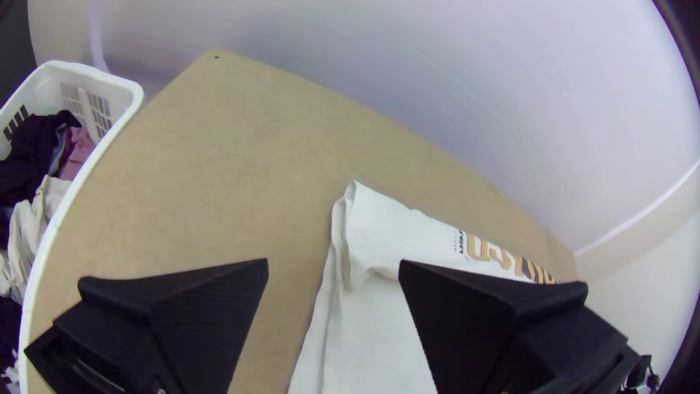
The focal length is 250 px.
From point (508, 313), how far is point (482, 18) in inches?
16.93

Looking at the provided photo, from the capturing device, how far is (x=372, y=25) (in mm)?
328

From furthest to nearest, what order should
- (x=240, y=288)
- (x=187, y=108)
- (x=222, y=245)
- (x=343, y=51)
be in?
(x=343, y=51), (x=187, y=108), (x=222, y=245), (x=240, y=288)

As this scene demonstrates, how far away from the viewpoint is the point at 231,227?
0.730 ft

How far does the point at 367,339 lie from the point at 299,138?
243 millimetres

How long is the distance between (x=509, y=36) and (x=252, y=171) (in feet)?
1.47

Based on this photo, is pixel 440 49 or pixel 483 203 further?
pixel 483 203

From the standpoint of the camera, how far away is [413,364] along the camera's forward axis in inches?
8.68

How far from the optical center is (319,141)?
0.32m

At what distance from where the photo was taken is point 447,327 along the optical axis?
2.70 inches

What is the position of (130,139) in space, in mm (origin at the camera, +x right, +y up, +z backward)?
(-230, 71, -212)

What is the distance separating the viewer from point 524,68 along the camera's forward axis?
0.999ft

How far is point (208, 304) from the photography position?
6.1 cm

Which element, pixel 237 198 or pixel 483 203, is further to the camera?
pixel 483 203

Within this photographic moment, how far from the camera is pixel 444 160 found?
416 mm

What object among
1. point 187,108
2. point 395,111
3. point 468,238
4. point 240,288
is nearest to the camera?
point 240,288

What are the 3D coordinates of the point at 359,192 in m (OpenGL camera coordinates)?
(0.029, 0.011, -0.276)

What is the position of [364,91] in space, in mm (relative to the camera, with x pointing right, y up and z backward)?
(60, 207, -440)

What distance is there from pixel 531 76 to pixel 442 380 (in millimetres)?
503

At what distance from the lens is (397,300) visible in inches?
9.88

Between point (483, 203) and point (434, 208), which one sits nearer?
point (434, 208)

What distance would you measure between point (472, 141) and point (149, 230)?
0.57 metres

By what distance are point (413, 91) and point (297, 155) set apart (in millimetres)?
275
